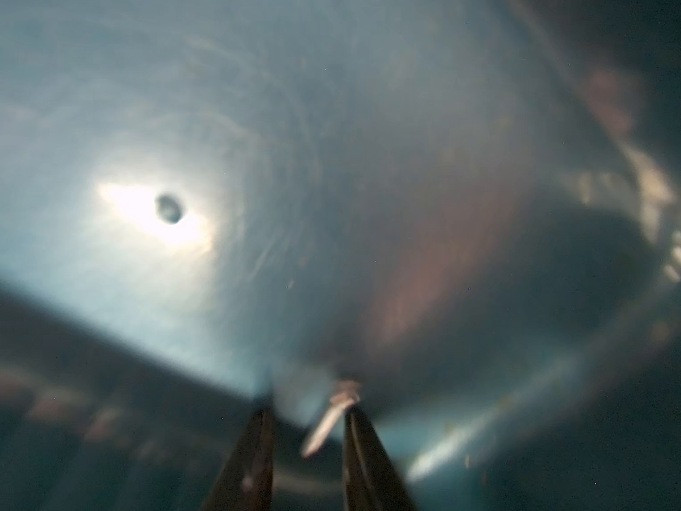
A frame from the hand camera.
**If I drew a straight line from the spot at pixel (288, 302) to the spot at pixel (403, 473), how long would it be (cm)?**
7.0 centimetres

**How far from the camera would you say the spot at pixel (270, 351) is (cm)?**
8.1 centimetres

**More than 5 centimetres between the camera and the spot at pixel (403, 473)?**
yes

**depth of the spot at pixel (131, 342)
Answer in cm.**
7.6 centimetres

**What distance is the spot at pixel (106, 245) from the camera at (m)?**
0.064 metres

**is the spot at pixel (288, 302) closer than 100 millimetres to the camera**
yes

